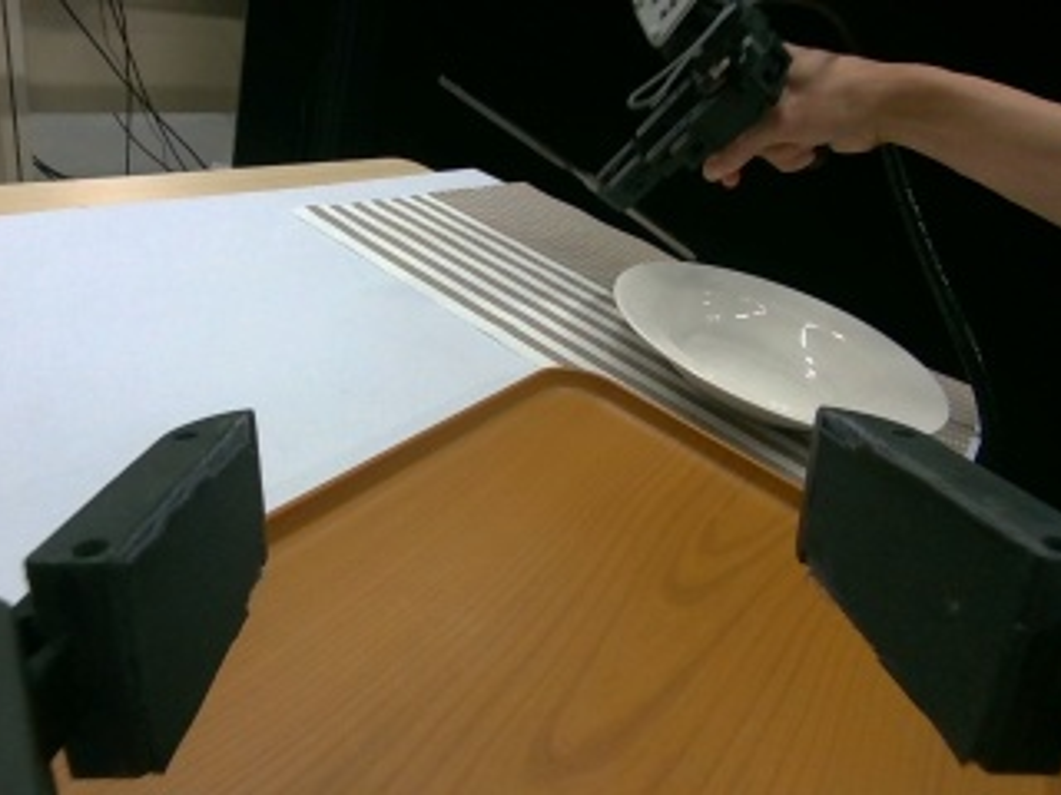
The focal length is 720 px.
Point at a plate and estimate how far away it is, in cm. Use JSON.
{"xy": [777, 356], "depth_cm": 48.7}
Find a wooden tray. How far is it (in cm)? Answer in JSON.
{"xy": [548, 624], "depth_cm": 26.0}
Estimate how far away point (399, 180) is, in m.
0.661
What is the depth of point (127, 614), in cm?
6.4
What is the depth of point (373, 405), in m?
0.352
